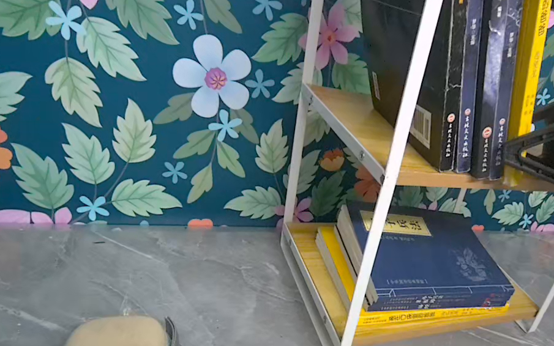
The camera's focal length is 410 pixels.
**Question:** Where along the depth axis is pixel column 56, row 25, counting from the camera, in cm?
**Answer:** 49.0 cm

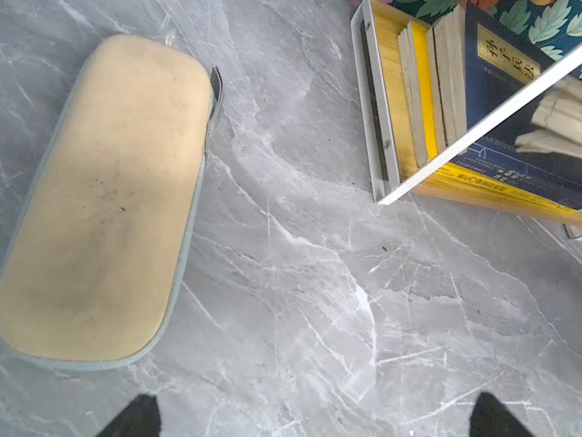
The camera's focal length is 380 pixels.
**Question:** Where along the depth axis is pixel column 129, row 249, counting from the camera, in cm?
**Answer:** 18.9 cm

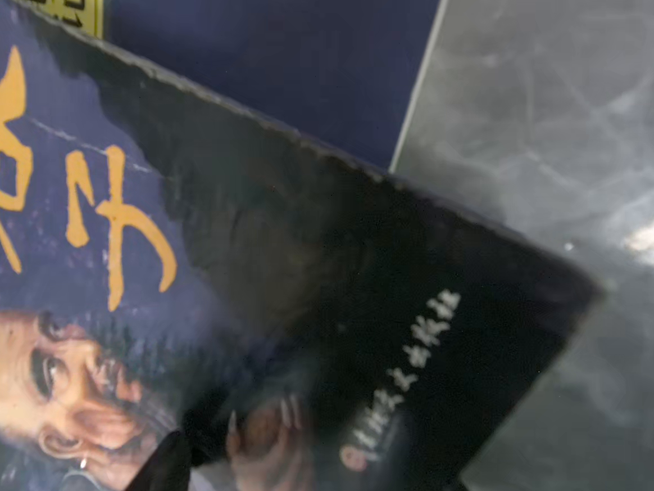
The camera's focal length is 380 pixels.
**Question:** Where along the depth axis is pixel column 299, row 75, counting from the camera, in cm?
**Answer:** 7.4 cm

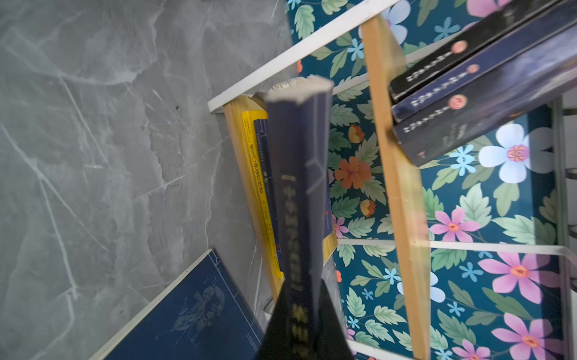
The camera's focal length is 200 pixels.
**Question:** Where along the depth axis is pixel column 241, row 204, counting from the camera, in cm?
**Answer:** 28.4 cm

